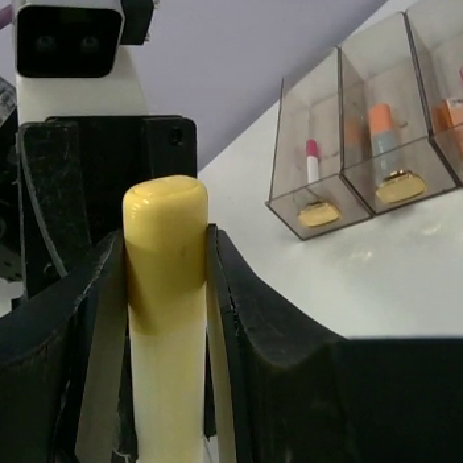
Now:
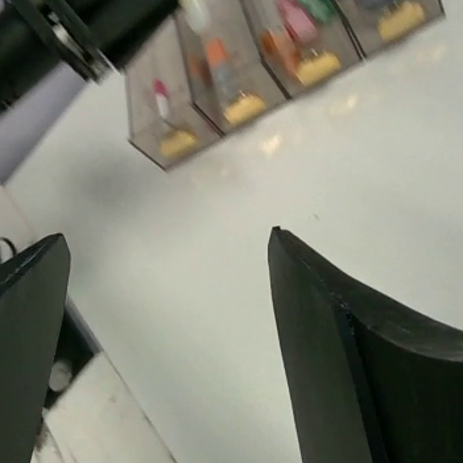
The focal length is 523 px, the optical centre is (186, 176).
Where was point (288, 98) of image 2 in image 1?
[458, 184]
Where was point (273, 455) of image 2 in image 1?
out of view
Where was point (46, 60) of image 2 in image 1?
moved
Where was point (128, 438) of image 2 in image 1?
out of view
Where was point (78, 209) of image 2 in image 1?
hidden
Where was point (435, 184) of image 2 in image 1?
out of view
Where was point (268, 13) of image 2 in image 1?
[450, 82]
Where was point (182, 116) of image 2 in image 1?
[328, 187]
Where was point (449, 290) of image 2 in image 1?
out of view
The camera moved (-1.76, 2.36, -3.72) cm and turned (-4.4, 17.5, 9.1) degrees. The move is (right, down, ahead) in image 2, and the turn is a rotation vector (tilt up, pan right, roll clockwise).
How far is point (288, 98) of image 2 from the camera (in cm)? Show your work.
Same point in image 1: (458, 184)
Lens distortion: small
Without the rotation = (458, 184) rotated by (4.4, -17.5, -9.1) degrees = (274, 118)
Shift in y = 118 - 98 = 20 px
Pixels from centre = 118 - 176 = -58 px
Depth = (focal length × move down - pixels from centre × move ahead) / shift = (523 × 2.36 - (-58) × (-3.72)) / 20 = (1234.28 - 215.76) / 20 = 1018.52 / 20 = 50.9 cm
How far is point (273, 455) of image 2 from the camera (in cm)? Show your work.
Same point in image 1: out of view, so can't triangulate
Depth by eye ≈ 36.5 cm
